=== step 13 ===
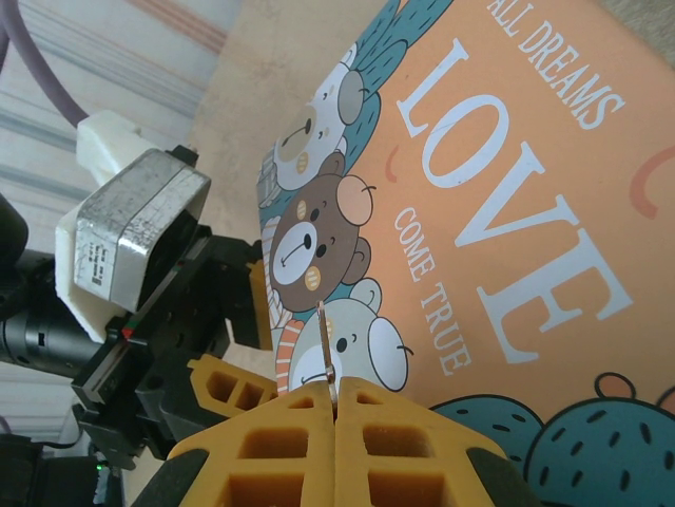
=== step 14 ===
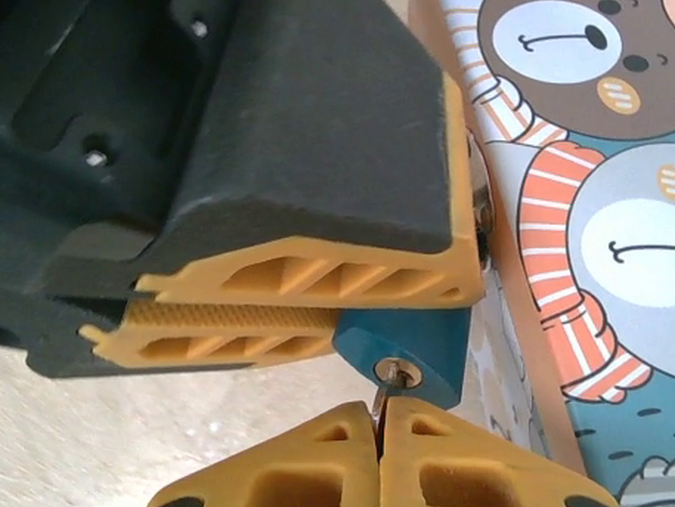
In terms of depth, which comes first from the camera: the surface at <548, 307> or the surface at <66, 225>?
The surface at <66, 225>
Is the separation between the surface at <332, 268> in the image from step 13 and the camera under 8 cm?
Nope
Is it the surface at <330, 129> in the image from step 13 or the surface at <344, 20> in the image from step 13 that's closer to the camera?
The surface at <330, 129> in the image from step 13
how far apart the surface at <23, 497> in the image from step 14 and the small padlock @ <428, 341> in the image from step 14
16.9 cm
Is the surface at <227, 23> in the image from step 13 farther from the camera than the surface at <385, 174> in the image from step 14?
Yep
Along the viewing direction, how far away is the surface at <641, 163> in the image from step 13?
7.2 cm
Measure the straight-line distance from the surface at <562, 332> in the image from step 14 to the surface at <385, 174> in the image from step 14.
5.5 cm
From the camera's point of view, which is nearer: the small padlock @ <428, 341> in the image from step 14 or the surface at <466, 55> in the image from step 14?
The small padlock @ <428, 341> in the image from step 14
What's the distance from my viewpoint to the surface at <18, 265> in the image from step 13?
18.9 cm
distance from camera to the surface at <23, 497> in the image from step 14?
20.2 cm
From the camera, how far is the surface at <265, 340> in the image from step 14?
10.5 cm
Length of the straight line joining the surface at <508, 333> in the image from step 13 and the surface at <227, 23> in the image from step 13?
68.0 cm
